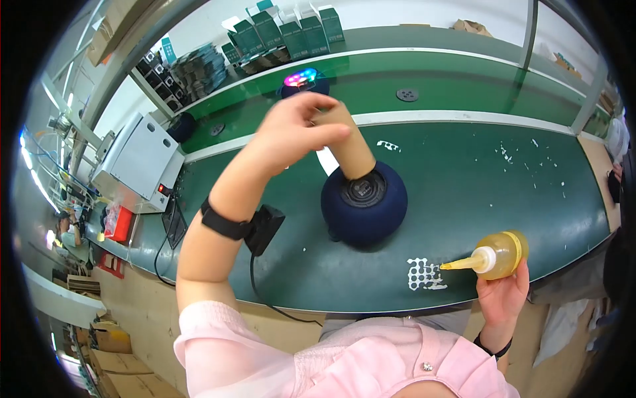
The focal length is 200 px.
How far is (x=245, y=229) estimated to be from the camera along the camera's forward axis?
9.33 inches

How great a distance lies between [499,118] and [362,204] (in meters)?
0.52

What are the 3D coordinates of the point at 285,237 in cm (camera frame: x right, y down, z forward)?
(-7.9, 6.8, 37.7)

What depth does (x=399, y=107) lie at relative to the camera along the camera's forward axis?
2.485ft

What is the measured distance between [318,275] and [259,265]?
11.9 centimetres

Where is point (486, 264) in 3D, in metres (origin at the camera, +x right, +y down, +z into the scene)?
(0.170, 0.067, 0.159)

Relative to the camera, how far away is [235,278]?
36.9 centimetres

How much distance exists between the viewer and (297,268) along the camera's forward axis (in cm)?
34.8

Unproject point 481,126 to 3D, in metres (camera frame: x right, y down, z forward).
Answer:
(0.393, -0.188, 0.380)

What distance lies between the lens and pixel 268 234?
0.873 ft

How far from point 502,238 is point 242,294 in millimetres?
456

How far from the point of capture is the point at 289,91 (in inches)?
18.31

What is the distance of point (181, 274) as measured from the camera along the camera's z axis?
20.4 centimetres

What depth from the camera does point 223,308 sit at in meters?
0.19

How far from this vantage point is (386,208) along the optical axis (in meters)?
0.27
